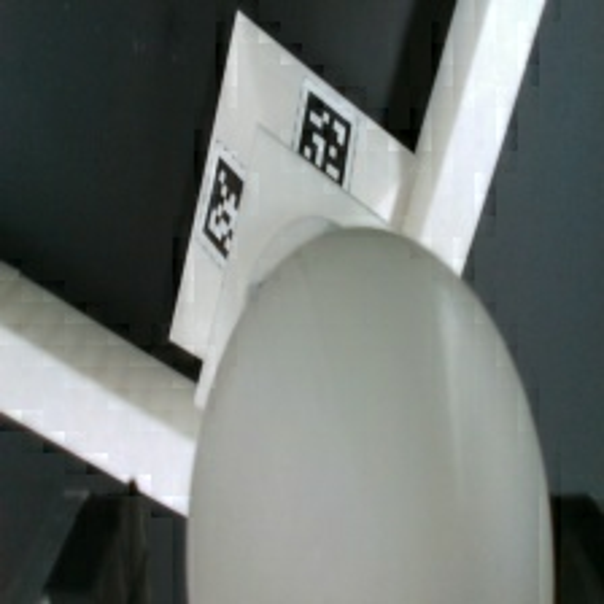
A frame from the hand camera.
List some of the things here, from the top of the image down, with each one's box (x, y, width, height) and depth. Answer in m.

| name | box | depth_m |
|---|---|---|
| white beam | [402, 0, 143, 272] | 0.161 |
| white beam | [0, 264, 200, 248] | 0.166 |

